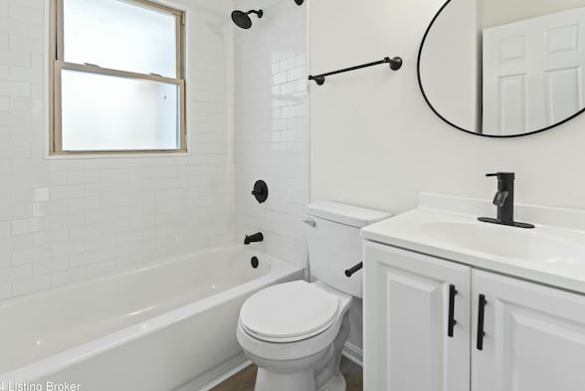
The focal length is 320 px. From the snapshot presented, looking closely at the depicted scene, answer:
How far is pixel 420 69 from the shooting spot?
1.44m

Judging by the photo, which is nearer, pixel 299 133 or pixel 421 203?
pixel 421 203

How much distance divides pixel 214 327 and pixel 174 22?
81.5 inches

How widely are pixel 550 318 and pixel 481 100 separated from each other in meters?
0.85

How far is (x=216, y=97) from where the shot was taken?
2.49m

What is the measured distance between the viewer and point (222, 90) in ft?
8.27

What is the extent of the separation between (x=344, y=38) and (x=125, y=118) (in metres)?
1.49

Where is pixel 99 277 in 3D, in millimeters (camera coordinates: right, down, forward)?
(-1201, 508, 1992)

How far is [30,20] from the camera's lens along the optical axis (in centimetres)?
167

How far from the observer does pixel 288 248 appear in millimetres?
2193

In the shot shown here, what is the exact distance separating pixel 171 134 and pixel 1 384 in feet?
5.51

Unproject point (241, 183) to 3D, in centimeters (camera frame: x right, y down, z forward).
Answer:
(-41, -10, 258)

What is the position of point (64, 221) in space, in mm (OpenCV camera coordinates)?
(-1323, 150, 1845)

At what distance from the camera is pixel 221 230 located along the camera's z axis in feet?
8.52

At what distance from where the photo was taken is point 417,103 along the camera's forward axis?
148 centimetres

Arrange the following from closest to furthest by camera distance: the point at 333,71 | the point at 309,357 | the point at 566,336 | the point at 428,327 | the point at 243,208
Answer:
the point at 566,336
the point at 428,327
the point at 309,357
the point at 333,71
the point at 243,208

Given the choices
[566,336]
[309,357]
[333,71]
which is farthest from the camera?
[333,71]

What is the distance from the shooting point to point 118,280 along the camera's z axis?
2024 mm

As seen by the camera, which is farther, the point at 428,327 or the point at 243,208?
the point at 243,208

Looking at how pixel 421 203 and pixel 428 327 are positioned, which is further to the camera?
pixel 421 203

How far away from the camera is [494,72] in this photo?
125 centimetres

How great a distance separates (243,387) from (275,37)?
2128 millimetres

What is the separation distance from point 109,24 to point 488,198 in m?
2.35
